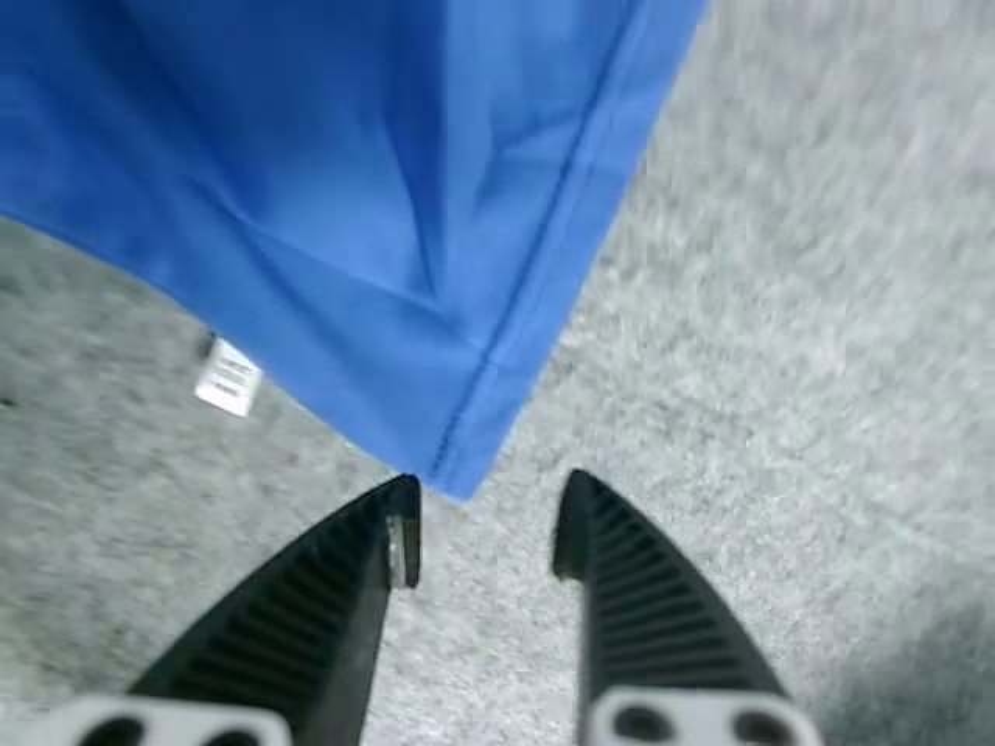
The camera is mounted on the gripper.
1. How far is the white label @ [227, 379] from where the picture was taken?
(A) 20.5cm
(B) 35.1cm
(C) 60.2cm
A
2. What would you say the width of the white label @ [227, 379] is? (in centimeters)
1.6cm
